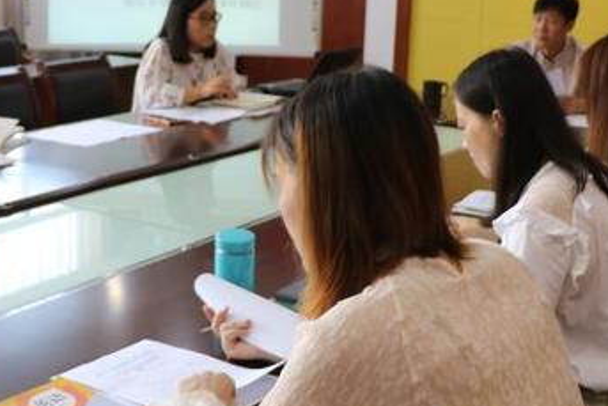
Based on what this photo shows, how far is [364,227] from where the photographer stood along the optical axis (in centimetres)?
110

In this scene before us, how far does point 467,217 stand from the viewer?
7.65 feet

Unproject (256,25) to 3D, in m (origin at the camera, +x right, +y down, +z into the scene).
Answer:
(-0.23, -0.85, 5.23)

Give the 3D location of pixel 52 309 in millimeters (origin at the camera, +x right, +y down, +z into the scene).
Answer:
(-422, 178, 1782)

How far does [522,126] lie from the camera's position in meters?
1.78

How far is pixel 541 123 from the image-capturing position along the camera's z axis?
1.78 m

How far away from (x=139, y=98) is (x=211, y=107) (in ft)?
1.04

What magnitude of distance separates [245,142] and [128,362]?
171 cm

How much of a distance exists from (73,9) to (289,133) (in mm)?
4178

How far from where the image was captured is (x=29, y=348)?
1612mm

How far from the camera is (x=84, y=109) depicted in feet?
12.7

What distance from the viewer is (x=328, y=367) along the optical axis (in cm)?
102

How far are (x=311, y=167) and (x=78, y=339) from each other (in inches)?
27.3

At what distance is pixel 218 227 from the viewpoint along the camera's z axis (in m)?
2.38

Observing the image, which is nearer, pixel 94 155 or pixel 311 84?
pixel 311 84

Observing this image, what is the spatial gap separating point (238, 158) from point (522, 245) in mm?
1520

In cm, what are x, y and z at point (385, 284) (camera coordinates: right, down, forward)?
(8, 8, 107)

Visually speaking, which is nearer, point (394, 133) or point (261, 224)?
point (394, 133)

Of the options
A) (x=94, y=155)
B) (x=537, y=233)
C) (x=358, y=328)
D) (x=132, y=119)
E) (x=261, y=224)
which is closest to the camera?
(x=358, y=328)

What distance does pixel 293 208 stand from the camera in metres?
1.14

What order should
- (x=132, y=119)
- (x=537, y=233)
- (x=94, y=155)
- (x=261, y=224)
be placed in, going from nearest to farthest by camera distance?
(x=537, y=233)
(x=261, y=224)
(x=94, y=155)
(x=132, y=119)

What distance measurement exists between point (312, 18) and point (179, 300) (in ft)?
11.5

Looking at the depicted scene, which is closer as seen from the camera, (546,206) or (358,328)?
(358,328)
